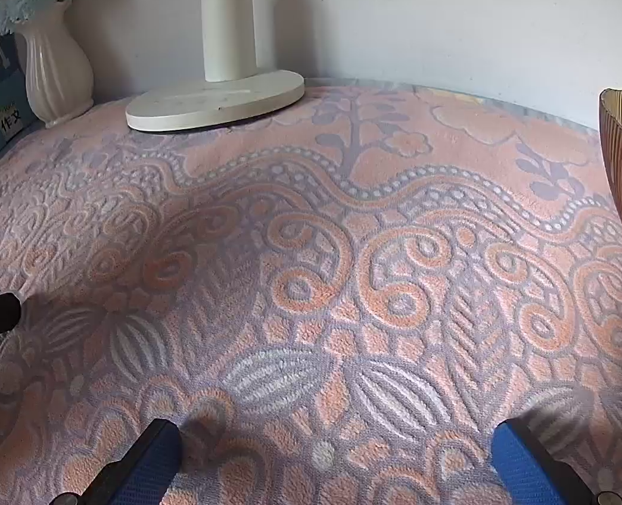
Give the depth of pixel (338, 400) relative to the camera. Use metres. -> ~0.107m
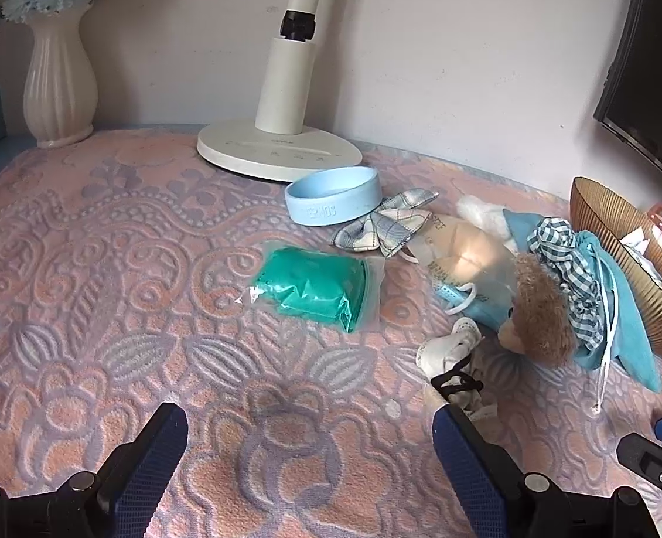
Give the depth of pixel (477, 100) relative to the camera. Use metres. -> ~0.411m
